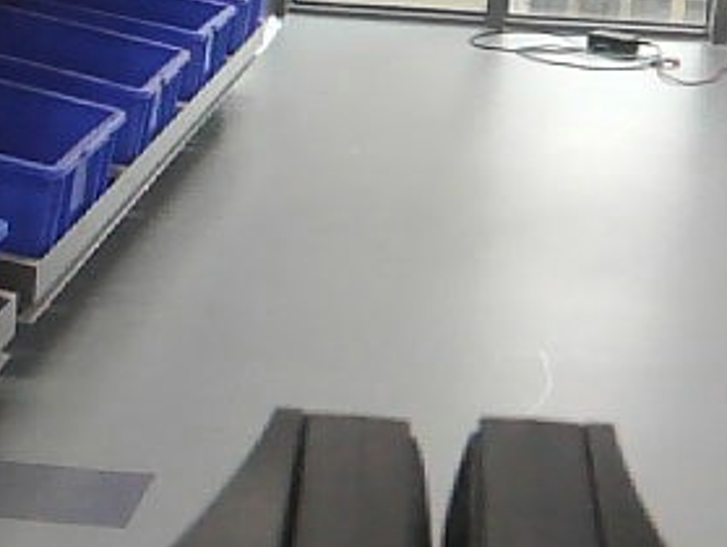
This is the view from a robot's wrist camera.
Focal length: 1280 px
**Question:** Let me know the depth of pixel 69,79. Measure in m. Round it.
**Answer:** 2.3

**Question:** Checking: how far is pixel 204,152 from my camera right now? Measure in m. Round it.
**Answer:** 3.2

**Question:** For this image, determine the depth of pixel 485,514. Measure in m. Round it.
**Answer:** 0.1

